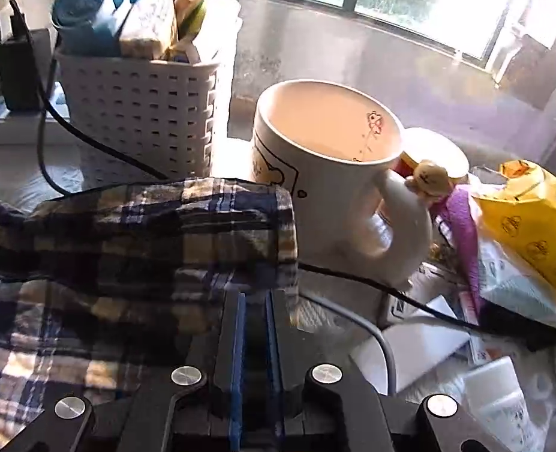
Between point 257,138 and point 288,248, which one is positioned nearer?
point 288,248

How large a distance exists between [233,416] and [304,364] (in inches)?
0.85

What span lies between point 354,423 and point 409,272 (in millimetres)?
156

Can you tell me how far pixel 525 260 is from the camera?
22.2 cm

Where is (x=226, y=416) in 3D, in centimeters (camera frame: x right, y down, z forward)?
(-1.0, 4.0, 6.9)

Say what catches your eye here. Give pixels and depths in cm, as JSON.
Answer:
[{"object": "pants", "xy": [15, 278], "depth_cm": 17.9}, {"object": "white mug", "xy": [328, 170], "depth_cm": 19.8}, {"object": "yellow bag", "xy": [550, 242], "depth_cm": 20.8}, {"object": "white basket", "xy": [142, 110], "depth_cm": 18.6}]

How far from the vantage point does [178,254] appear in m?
0.19

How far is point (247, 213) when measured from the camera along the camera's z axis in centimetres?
19.1

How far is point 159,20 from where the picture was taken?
0.16m

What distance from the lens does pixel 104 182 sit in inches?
9.01

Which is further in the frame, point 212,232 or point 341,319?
point 341,319

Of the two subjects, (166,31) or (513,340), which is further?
(513,340)

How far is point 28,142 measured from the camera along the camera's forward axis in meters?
0.27

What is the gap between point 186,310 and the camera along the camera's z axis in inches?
7.27

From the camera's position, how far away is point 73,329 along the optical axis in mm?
171

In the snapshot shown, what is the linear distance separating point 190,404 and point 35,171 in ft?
0.88

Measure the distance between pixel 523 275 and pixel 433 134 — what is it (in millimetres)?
129

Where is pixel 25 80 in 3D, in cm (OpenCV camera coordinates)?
(-21.0, -12.0, 23.6)
